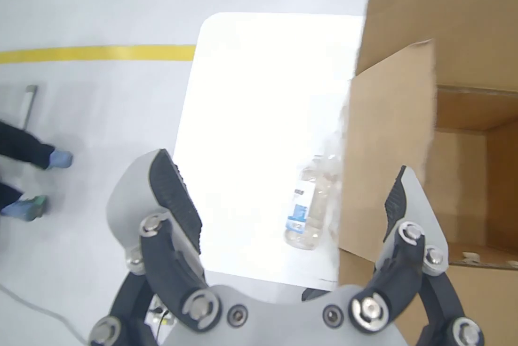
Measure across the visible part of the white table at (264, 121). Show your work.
Actual size ≈ 59.1 cm
Edges: (249, 277), (275, 13)
Apparent size = √((275 − 249)² + (277 − 13)²) = 265 px
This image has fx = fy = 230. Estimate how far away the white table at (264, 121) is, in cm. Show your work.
Distance from the camera = focal length × actual size ÷ apparent size = 230 × 59.1 ÷ 265 = 51.3 cm
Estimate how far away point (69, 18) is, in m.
1.361
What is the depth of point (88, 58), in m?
1.295
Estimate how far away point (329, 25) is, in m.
0.512
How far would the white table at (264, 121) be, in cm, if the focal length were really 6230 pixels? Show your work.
Distance from the camera = focal length × actual size ÷ apparent size = 6230 × 59.1 ÷ 265 = 1389.4 cm
